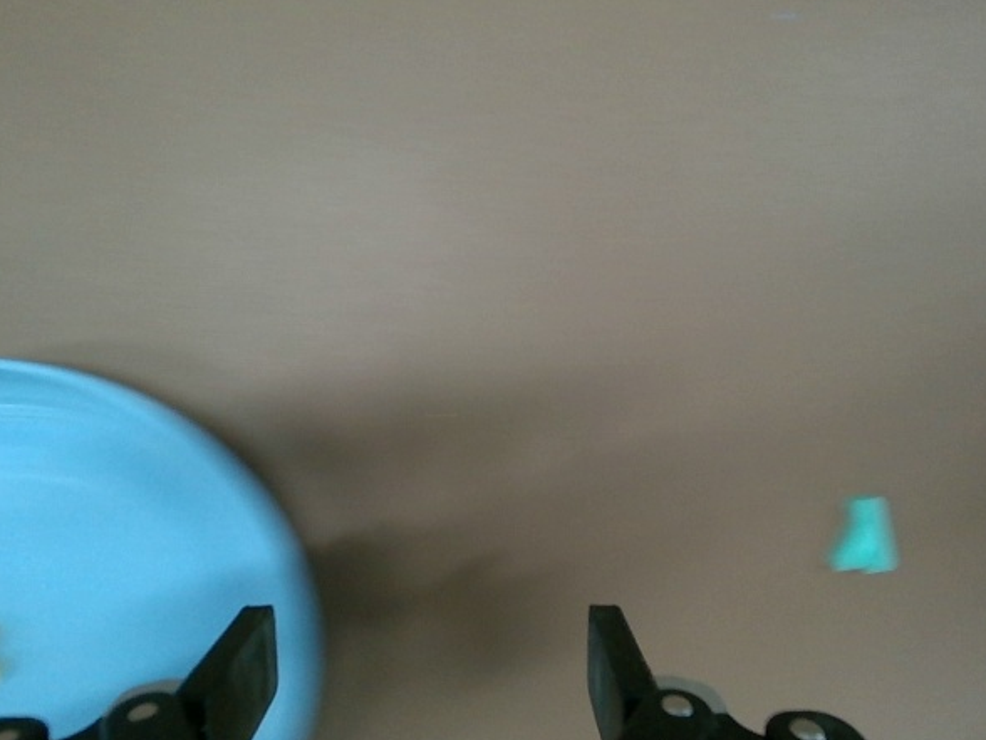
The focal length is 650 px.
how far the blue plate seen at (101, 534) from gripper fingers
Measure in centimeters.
About 13 centimetres from the blue plate.
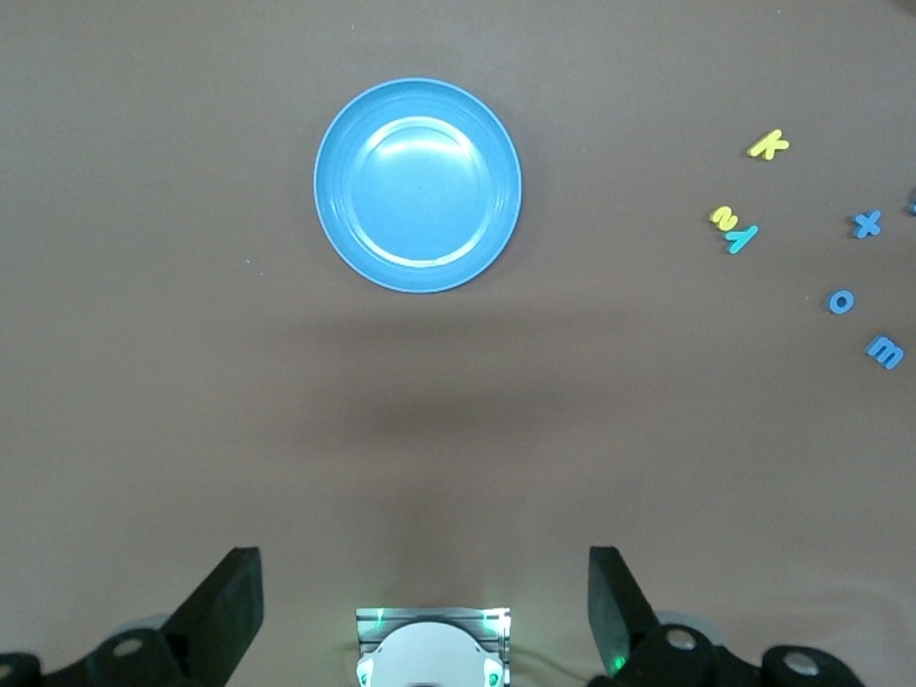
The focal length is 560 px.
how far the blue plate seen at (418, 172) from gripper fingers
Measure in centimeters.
About 44 centimetres from the blue plate.
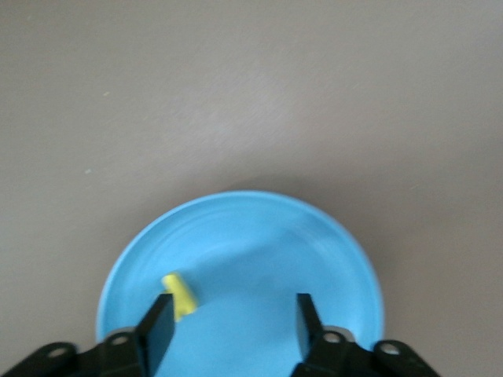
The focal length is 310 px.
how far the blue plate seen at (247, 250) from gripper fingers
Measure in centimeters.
About 7 centimetres from the blue plate.
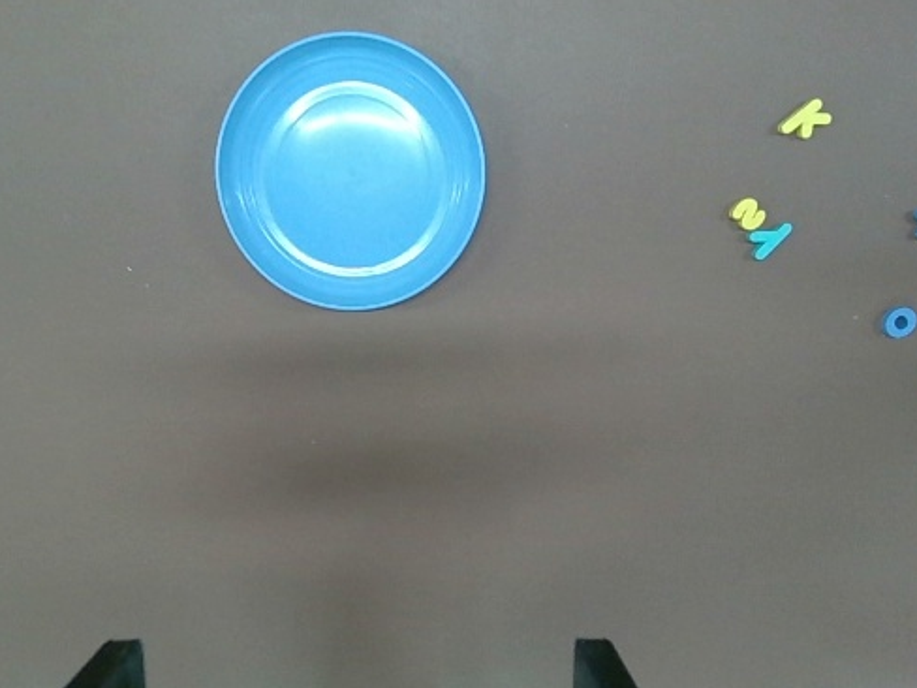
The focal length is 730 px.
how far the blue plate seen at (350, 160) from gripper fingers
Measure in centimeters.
About 45 centimetres from the blue plate.
